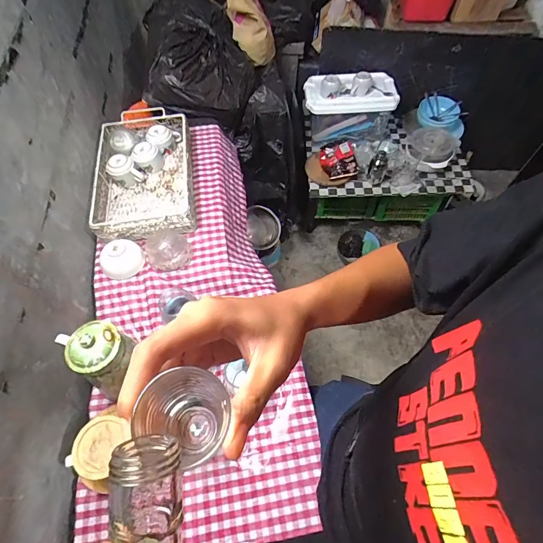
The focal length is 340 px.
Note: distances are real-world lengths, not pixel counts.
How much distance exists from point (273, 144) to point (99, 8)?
80.7 cm

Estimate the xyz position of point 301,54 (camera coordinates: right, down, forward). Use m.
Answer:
(0.136, -0.996, 1.575)

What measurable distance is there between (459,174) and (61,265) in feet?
5.249

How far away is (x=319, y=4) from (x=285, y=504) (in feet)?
5.714

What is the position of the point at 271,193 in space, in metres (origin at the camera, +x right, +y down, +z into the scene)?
(0.001, -0.349, 1.535)

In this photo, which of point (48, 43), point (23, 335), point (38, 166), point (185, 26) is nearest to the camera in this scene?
point (23, 335)

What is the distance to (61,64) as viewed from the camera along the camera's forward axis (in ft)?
2.972

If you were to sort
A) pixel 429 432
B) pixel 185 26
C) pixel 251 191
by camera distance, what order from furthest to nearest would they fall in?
pixel 251 191 > pixel 185 26 > pixel 429 432

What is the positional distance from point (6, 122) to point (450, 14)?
6.091ft

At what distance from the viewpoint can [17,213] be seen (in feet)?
2.122

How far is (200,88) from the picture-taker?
3.639 feet

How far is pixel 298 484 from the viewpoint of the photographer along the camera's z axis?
2.181 feet

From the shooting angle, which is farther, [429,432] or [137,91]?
[137,91]

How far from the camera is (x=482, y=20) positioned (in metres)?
1.543

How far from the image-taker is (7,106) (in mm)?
670

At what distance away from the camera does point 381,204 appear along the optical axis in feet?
5.390

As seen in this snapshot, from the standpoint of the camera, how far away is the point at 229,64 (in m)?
1.200

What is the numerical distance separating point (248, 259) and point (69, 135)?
572mm

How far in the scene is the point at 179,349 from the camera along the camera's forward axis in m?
0.191

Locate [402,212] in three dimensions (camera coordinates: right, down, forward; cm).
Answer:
(65.9, -29.7, 172.9)

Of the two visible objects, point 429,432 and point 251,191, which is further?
point 251,191

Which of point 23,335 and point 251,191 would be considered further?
point 251,191

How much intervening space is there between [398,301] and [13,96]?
32.43 inches
